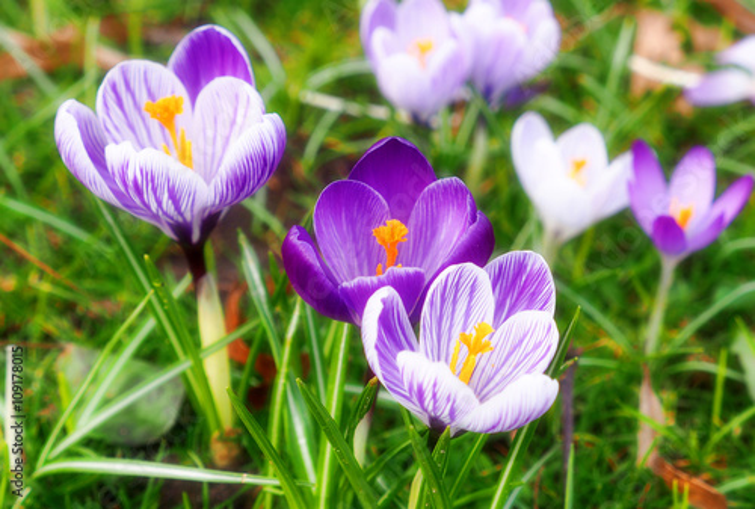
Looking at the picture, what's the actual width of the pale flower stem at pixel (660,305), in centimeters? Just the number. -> 0.4
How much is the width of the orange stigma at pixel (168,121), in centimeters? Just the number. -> 0.7
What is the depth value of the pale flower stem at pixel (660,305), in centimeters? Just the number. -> 37.4
